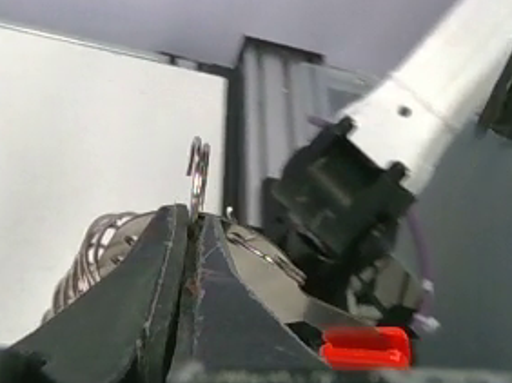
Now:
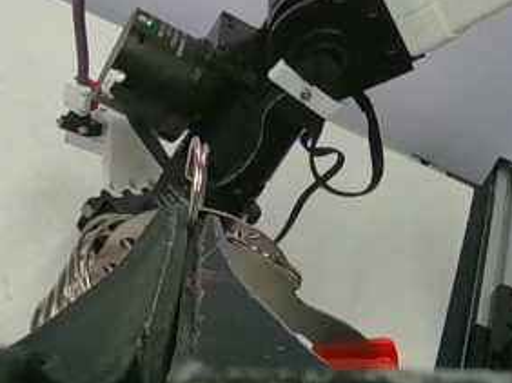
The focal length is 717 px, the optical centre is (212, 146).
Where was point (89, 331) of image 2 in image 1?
on the gripper
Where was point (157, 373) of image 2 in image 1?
on the gripper
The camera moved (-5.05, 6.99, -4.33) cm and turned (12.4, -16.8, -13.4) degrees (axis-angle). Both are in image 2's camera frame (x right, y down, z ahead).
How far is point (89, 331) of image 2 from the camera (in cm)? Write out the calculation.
Same point in image 1: it moves with the camera, so can't triangulate
Depth ≈ 8.5 cm
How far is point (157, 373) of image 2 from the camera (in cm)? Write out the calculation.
Same point in image 1: it moves with the camera, so can't triangulate
Depth ≈ 7.5 cm
